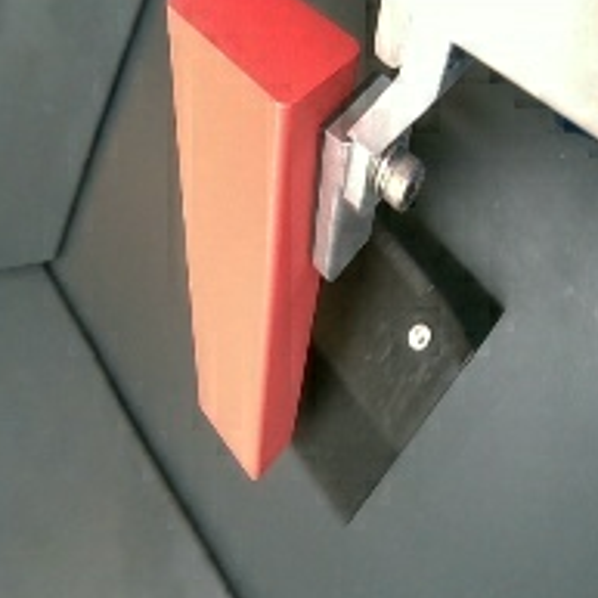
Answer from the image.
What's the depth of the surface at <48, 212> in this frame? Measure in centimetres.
38.1 centimetres
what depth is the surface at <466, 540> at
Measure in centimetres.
25.8 centimetres
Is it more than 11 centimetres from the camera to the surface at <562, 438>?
yes
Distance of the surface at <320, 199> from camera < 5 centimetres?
no
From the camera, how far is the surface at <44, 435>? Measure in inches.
14.2 inches
